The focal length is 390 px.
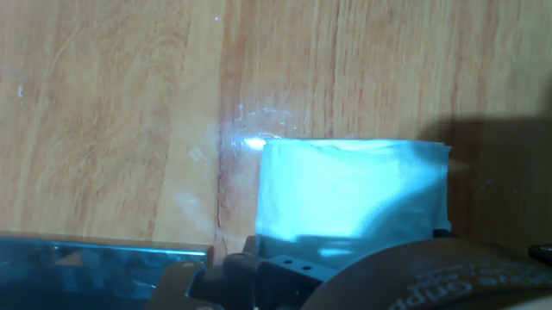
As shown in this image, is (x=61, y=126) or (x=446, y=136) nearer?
(x=446, y=136)

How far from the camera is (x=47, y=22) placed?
28.6 cm

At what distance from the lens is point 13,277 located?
285 mm

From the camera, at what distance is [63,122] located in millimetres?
286

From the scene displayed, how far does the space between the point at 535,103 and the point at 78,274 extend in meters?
0.324

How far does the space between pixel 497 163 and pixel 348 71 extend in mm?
109

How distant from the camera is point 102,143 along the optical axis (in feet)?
0.926

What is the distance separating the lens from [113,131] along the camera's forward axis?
11.05 inches

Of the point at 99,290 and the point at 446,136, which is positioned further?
the point at 99,290

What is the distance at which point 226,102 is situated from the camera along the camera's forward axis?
26.8 cm

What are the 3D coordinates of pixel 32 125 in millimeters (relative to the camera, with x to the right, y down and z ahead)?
(-184, -23, 290)

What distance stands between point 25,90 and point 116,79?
2.86 inches

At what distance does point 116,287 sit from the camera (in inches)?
10.82

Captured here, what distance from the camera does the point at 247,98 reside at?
26.6 centimetres

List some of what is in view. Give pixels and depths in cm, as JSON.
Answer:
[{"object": "holder", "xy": [95, 271], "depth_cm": 27.7}, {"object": "toilet paper", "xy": [354, 189], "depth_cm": 19.0}]

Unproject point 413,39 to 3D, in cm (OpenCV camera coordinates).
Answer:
(8.4, -7.5, 24.9)

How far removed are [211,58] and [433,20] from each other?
0.147 m
